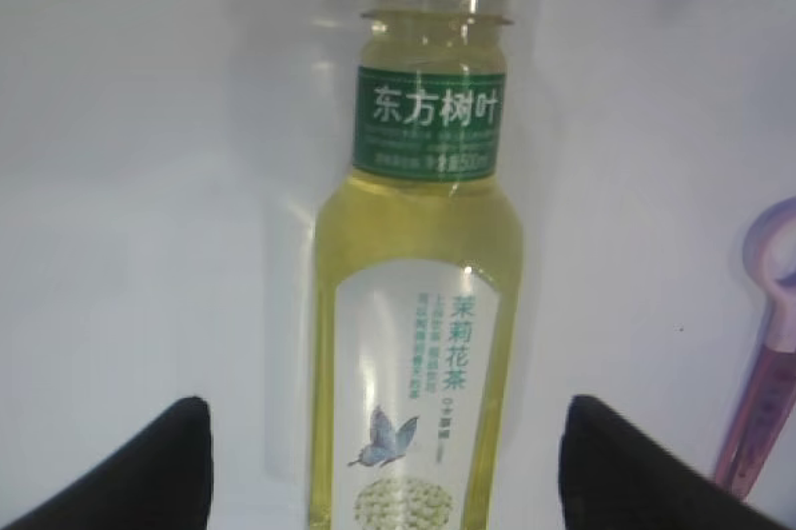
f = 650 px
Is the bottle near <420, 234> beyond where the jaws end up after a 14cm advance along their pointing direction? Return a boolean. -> False
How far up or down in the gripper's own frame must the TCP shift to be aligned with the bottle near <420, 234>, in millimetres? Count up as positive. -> 21
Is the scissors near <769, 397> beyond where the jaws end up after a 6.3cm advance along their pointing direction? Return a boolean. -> True
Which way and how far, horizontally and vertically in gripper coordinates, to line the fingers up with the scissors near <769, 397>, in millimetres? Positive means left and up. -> (-145, -61)
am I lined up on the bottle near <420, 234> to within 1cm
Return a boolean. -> False
